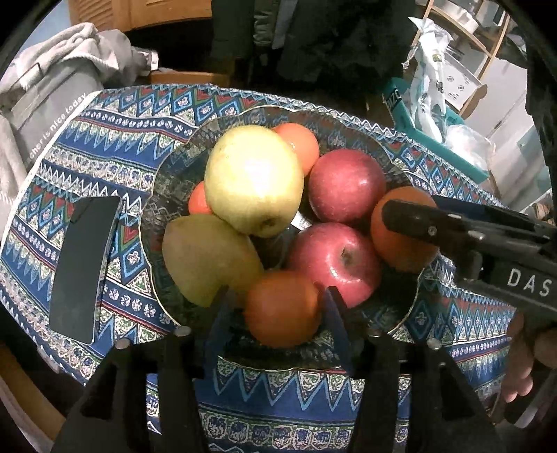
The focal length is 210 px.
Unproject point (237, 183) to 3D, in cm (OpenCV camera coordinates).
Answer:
(-2.2, -2.9, 11.7)

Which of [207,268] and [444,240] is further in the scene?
[207,268]

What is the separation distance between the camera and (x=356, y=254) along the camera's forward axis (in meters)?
0.138

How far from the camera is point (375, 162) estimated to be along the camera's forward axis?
162 millimetres

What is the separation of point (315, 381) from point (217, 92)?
1.165 ft

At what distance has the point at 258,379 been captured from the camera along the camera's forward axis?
14.3 centimetres

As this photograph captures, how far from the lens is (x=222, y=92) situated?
0.244 m

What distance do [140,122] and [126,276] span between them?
0.205m

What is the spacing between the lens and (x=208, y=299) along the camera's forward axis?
124 mm

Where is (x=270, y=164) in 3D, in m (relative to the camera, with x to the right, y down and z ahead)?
(-0.004, -0.041, 0.120)

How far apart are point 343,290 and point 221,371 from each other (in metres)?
0.115

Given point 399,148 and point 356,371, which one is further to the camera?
point 399,148

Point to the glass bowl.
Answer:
(164, 195)

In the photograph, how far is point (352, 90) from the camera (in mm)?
486

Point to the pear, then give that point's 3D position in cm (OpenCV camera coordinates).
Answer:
(205, 258), at (-4.1, 1.4, 11.9)

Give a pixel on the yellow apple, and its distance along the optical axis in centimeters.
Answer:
(254, 181), 11.7 centimeters

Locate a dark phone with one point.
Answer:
[84,265]

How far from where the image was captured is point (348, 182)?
0.500ft

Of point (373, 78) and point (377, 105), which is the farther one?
point (377, 105)

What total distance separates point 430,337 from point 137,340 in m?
0.271

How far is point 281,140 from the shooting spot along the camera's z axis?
0.132 meters
